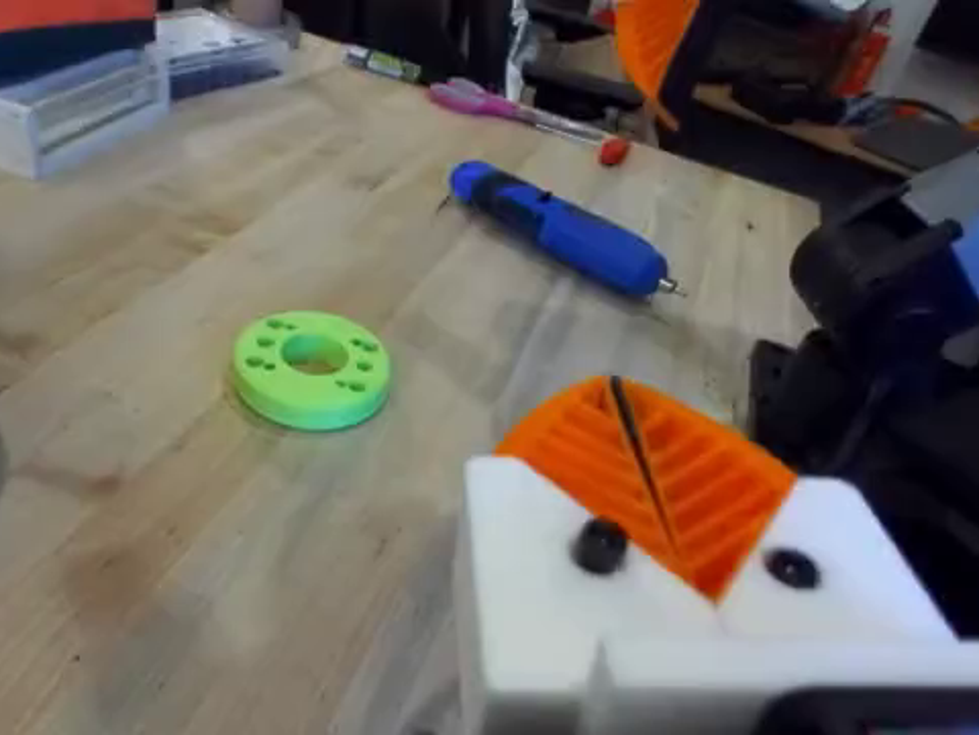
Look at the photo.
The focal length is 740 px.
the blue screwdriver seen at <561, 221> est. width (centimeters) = 4
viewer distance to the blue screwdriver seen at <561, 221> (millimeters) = 590
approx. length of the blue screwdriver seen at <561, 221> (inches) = 9
